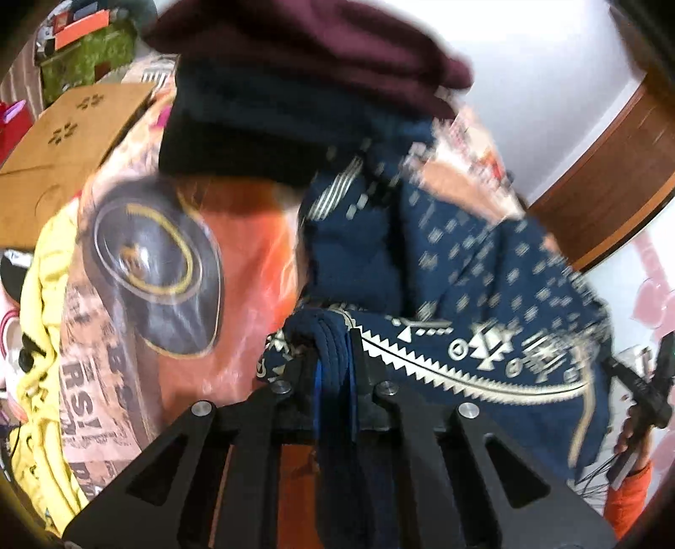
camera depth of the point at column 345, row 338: 10.5 cm
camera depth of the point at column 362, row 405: 7.2 cm
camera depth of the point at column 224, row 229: 19.6 cm
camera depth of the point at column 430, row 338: 15.2 cm
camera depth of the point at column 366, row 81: 13.8 cm
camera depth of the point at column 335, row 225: 19.6 cm
